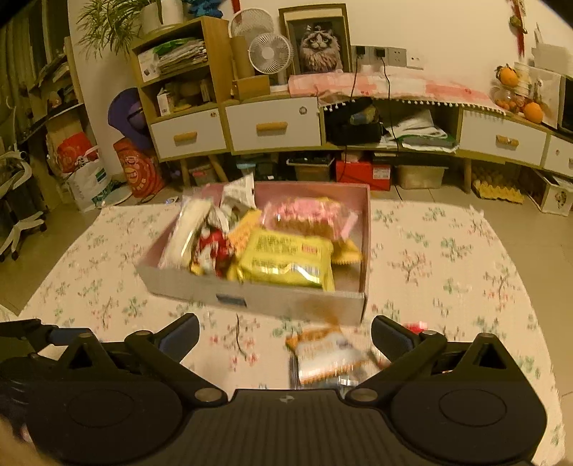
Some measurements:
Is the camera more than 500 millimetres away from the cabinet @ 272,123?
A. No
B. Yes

B

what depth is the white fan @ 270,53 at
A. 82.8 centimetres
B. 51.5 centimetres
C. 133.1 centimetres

A

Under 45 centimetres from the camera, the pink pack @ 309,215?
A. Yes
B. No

A

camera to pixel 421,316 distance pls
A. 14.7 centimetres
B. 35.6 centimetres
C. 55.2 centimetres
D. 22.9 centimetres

D

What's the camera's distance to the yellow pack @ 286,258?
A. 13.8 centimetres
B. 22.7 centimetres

B

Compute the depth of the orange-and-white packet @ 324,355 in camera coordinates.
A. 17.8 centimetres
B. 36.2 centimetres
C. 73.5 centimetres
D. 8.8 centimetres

A

